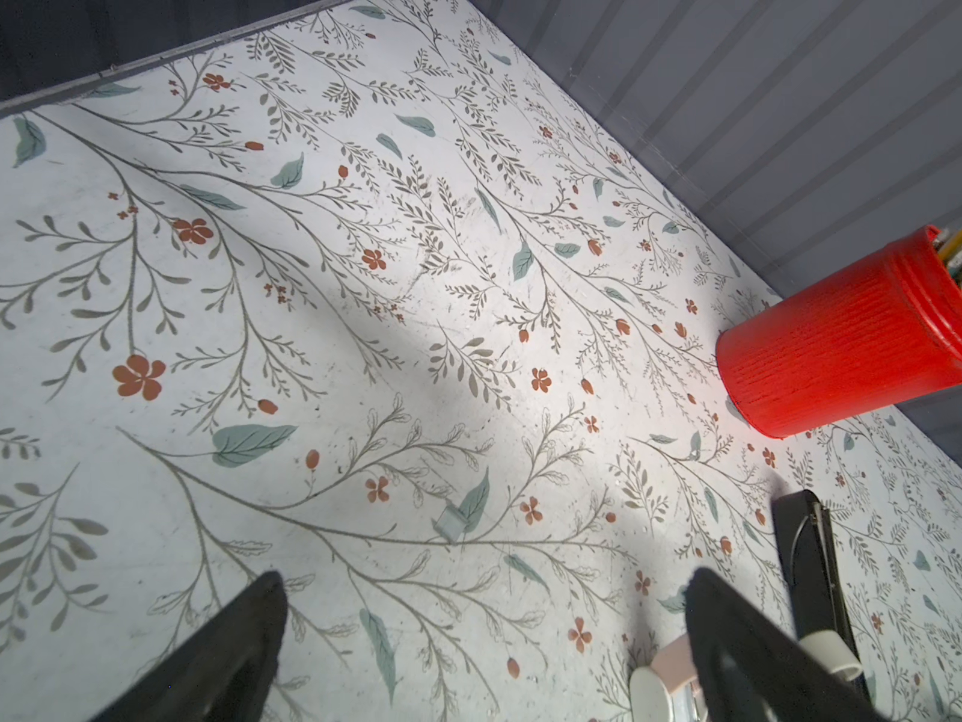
how far r the fingers from the red pencil cup
[centimetres] No need to be exact. Format: JSON
Answer: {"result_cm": 33}
